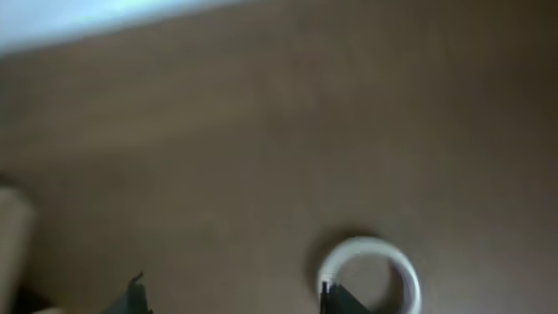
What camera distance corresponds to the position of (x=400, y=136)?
0.416 meters

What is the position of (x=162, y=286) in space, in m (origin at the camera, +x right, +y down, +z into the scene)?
(-0.117, 0.130, 0.393)

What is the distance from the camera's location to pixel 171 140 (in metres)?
0.414

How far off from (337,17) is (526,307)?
33.5cm

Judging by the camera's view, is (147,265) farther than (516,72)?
No

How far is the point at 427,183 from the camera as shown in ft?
1.346

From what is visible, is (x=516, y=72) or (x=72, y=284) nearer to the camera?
(x=72, y=284)

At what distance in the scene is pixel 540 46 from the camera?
43.1cm

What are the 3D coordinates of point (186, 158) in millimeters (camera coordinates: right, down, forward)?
(-97, 2, 411)

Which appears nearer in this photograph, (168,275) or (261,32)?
(168,275)

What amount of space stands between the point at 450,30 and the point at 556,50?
0.338ft

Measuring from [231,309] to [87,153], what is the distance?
8.73 inches

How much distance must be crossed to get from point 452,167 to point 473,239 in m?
0.071

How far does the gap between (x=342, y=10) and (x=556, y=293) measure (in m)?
0.342

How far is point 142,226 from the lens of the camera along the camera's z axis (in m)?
0.401

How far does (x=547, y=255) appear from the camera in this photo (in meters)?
0.402

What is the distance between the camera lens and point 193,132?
1.363ft

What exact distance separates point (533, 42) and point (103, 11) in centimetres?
45.6

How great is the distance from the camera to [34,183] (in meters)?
0.406

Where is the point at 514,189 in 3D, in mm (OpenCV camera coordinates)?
(225, 32, 410)

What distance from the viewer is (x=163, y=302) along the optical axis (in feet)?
1.281
